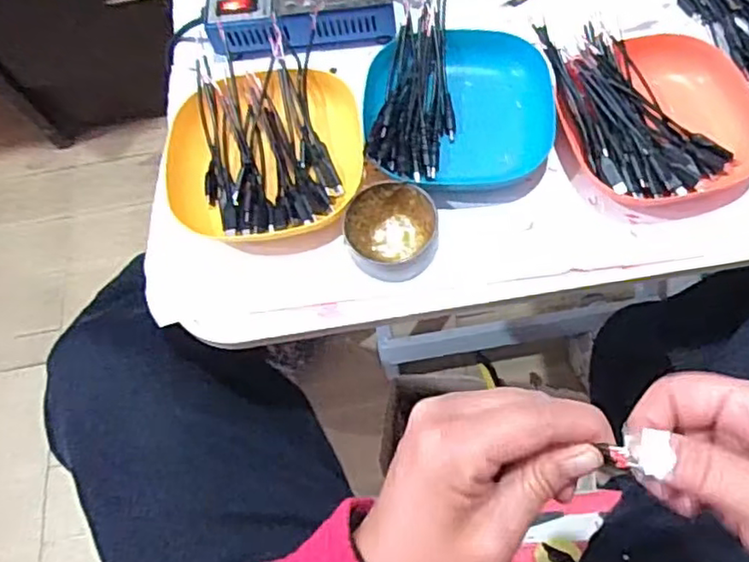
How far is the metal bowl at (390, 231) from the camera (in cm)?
44.5
